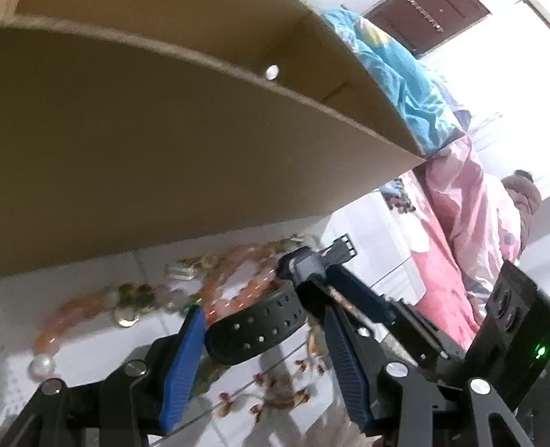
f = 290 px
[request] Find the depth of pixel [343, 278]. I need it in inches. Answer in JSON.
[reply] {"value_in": 7.8}
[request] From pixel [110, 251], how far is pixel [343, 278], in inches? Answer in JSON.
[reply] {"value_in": 5.9}
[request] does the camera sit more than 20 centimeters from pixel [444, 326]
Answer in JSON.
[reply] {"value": true}
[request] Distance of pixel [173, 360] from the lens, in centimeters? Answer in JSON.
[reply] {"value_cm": 7.6}
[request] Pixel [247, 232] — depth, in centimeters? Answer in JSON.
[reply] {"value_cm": 19.7}
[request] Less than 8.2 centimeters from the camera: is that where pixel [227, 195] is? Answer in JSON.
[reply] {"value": false}
